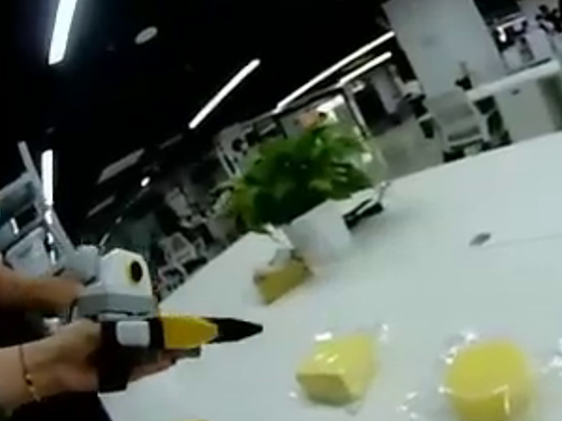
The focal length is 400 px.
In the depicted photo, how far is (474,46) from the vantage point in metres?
4.962

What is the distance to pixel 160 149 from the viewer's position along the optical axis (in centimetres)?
597.9

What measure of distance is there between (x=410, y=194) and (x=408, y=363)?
76.0 centimetres

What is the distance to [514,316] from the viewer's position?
370 mm

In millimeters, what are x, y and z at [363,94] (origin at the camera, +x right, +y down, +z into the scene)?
(1137, -1713, 5604)

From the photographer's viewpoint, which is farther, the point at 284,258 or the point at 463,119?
the point at 463,119

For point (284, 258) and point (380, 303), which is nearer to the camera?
point (380, 303)

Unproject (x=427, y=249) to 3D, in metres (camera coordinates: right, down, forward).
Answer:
(0.265, 0.069, 0.685)

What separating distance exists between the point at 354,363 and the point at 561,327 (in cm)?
23.1

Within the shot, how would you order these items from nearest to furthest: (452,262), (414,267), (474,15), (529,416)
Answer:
1. (529,416)
2. (452,262)
3. (414,267)
4. (474,15)

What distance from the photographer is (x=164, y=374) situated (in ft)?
2.927

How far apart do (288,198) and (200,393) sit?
0.460 meters

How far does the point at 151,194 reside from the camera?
5962mm

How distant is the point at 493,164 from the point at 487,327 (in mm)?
685

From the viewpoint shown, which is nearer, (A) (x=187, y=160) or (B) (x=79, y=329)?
(B) (x=79, y=329)

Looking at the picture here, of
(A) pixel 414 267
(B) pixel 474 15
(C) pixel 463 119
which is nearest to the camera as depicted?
(A) pixel 414 267

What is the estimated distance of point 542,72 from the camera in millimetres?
2628

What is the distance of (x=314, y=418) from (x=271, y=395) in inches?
4.74

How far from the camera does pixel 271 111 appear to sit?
589.5 cm

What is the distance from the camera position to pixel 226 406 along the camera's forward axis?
0.574 metres

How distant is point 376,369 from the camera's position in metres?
0.440

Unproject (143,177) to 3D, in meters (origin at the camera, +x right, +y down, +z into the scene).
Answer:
(-2.171, -0.537, 5.965)

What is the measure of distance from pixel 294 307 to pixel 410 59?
5.477m
